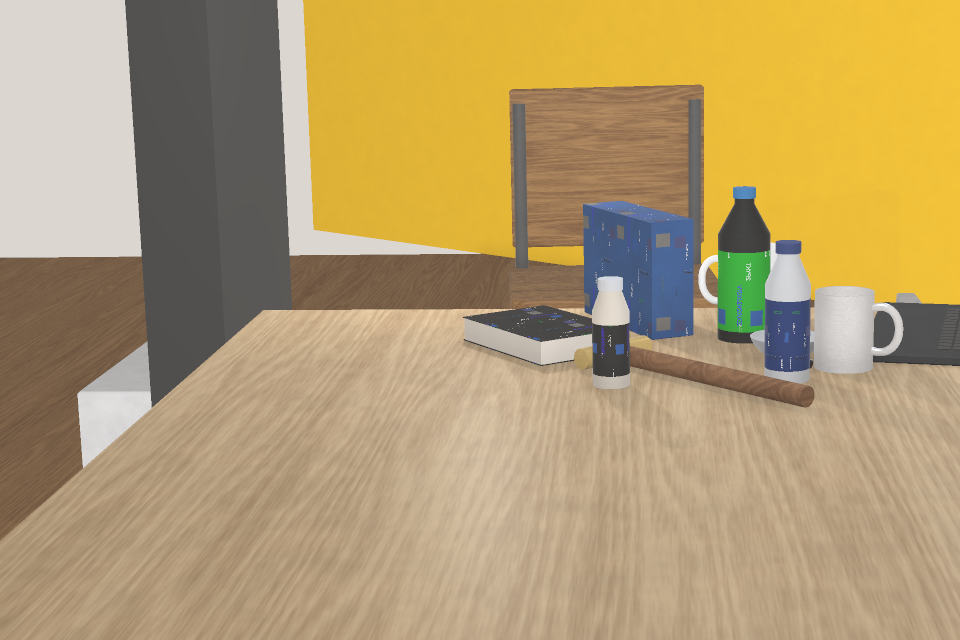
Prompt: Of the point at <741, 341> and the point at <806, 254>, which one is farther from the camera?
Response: The point at <806, 254>.

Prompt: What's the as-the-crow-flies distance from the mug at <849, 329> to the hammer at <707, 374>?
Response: 0.6 ft.

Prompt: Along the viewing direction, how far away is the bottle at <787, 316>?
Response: 6.6 ft.

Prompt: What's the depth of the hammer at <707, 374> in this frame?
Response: 6.6 ft.

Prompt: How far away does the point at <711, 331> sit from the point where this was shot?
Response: 7.6 ft.

